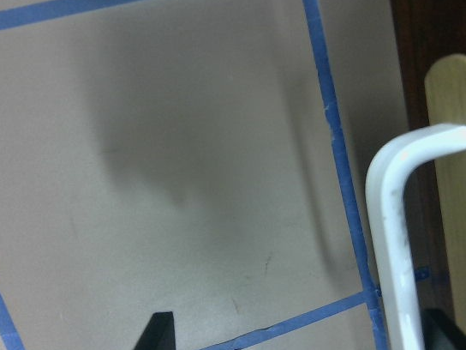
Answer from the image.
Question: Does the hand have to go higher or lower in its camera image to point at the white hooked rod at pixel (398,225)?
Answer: up

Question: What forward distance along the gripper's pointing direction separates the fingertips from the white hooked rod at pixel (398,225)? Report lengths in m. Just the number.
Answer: 0.020

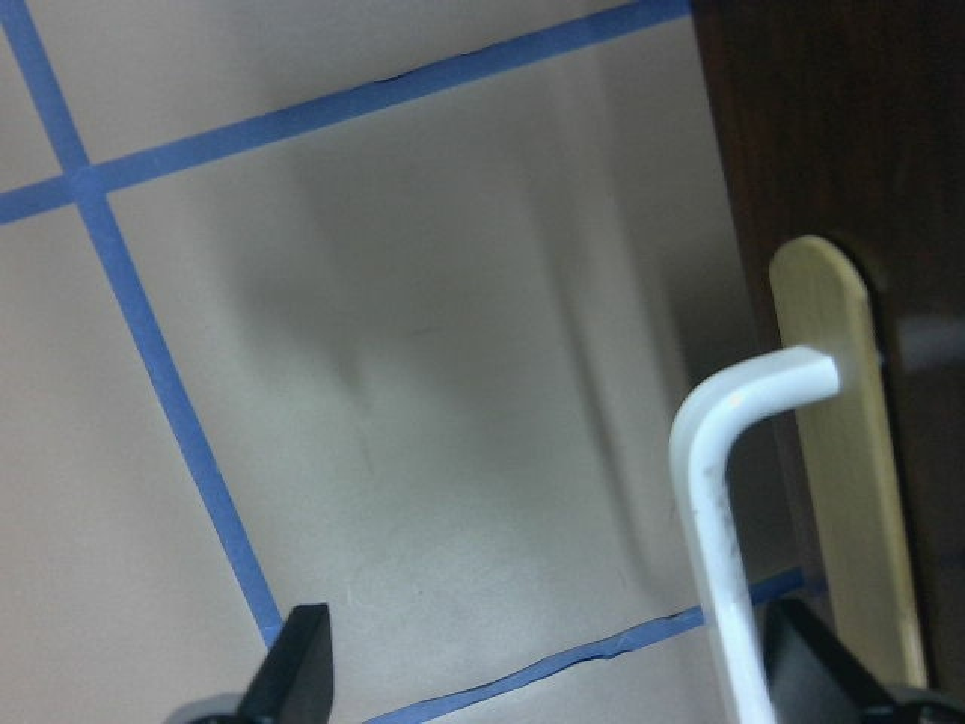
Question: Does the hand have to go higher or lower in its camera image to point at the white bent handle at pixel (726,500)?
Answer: up

